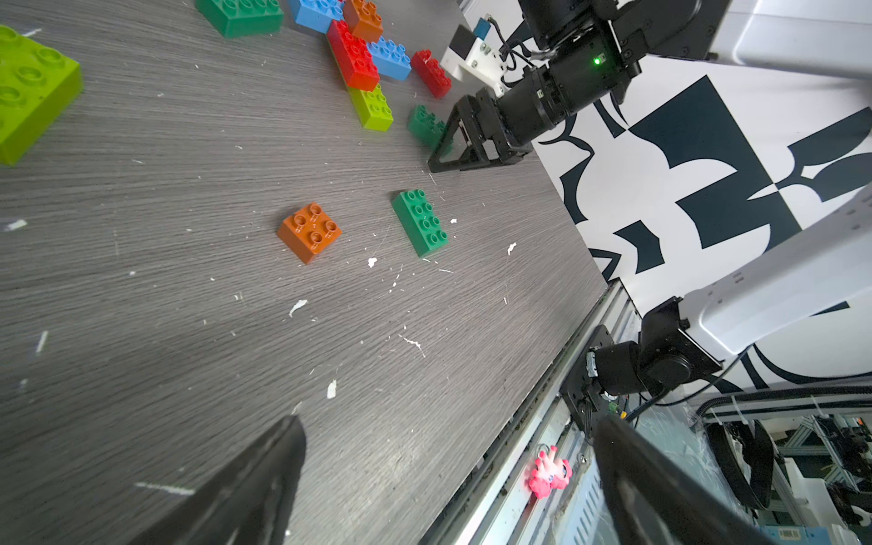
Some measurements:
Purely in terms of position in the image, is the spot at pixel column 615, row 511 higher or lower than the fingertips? lower
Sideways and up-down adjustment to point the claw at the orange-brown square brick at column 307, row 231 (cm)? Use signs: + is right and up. (-10.3, 0.4)
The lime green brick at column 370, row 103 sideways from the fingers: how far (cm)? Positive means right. -8.1
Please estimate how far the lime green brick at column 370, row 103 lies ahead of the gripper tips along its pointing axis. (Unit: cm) 31.2
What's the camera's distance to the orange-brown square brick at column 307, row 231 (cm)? 22.8
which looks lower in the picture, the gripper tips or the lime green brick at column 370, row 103 the gripper tips
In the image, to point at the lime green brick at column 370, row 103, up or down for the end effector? up
